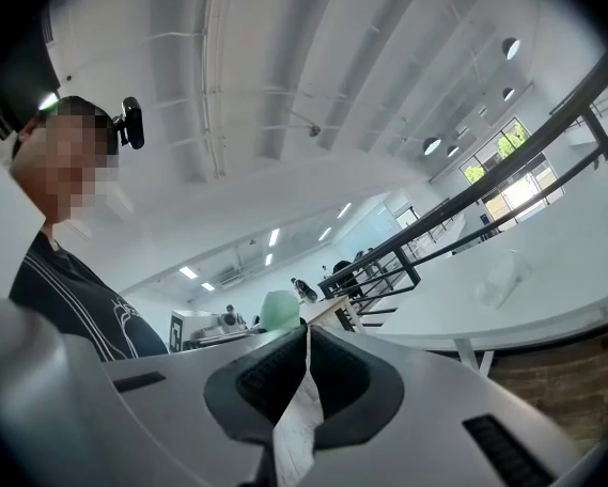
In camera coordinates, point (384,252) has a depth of 1.38 metres.
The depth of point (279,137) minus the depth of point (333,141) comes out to -0.89 metres.
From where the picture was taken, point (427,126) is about 4.35 metres away.
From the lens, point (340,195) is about 3.91 metres away.
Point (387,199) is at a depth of 6.57 metres.
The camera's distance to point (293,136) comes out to 3.24 metres.
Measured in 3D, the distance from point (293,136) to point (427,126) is 5.34 metres.
